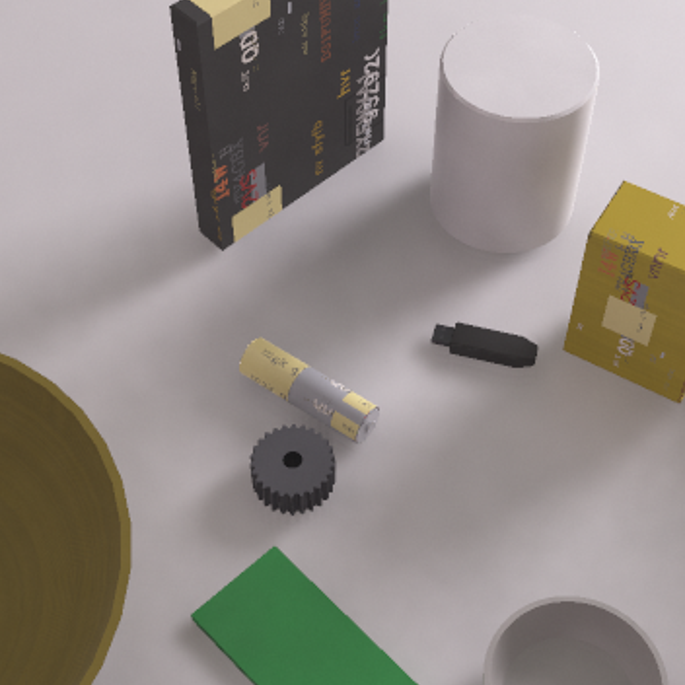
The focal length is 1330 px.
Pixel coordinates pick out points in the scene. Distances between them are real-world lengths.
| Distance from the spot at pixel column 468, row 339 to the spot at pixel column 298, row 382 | 6.4 cm |
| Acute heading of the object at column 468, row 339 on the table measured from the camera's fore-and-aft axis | 74° |
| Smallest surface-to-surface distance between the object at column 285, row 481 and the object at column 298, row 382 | 0.7 cm |
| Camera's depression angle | 53° |
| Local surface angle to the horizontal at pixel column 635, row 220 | 0° |
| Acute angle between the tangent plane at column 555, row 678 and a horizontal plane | 0° |
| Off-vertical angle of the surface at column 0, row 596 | 89° |
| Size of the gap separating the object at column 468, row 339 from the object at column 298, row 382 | 3.7 cm |
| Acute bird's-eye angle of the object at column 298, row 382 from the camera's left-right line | 36° |
